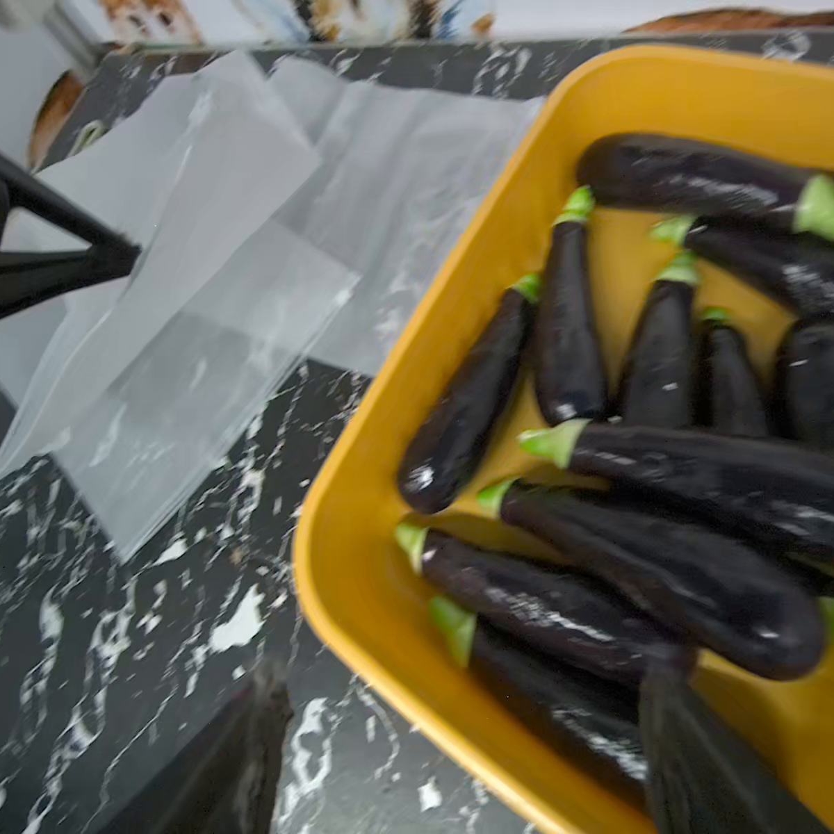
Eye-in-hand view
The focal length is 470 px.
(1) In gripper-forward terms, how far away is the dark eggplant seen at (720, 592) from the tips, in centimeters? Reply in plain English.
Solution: Ignoring sideways offset, the dark eggplant seen at (720, 592) is ahead of the fingertips along the tool axis by 6.9 centimeters.
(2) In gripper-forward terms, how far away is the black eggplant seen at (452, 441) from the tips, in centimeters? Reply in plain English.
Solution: Ignoring sideways offset, the black eggplant seen at (452, 441) is ahead of the fingertips along the tool axis by 16.2 centimeters.
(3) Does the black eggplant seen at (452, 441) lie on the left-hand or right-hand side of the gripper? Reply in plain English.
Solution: The lateral correction needed for the black eggplant seen at (452, 441) is to the left.
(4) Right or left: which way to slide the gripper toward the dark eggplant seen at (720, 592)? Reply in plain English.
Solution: With the gripper as reference, the dark eggplant seen at (720, 592) sits to the right.
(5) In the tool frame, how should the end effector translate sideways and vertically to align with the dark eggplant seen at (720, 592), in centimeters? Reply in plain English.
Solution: Aligning the claw with the dark eggplant seen at (720, 592) in the end effector's frame takes 9.4 centimeters right and 4.4 centimeters down.
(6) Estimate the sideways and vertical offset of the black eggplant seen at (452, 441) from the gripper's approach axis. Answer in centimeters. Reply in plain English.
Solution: Aligning the claw with the black eggplant seen at (452, 441) in gripper coordinates takes 1.0 centimeters left and 3.5 centimeters down.
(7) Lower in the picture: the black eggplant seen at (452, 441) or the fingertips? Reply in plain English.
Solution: In the picture, the fingertips appear lower than the black eggplant seen at (452, 441).
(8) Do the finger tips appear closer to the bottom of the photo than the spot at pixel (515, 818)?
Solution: No.
